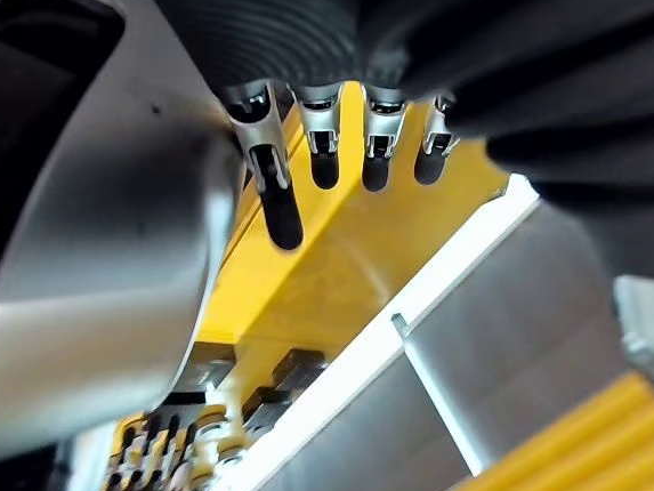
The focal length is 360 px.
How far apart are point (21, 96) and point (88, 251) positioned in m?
0.042

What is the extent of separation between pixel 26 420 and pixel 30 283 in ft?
0.140

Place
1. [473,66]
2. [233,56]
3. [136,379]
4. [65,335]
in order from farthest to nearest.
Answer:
[136,379] → [65,335] → [233,56] → [473,66]

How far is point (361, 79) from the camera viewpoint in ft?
0.242

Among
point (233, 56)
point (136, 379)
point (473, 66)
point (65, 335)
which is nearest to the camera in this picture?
point (473, 66)

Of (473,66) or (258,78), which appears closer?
(473,66)

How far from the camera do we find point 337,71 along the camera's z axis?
7.5 cm

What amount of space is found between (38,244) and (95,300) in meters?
0.020

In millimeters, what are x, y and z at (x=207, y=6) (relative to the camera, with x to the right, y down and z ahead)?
(-21, -42, 66)

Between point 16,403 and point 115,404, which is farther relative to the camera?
point 115,404

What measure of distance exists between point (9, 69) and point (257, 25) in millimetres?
75

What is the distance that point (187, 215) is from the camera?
0.124m

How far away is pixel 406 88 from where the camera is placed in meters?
0.068

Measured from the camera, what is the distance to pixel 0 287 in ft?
0.285

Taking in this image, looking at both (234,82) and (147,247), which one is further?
(147,247)

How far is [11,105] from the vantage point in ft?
0.304

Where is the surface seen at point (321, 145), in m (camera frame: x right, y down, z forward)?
(-0.003, -0.049, 0.179)

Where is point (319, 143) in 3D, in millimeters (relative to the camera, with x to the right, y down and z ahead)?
(-4, -50, 178)

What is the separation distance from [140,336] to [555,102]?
0.125 m

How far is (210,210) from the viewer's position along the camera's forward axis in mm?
131

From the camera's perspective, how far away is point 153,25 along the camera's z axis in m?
0.156

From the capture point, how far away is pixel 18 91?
9.5cm

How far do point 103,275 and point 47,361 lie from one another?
0.027 metres
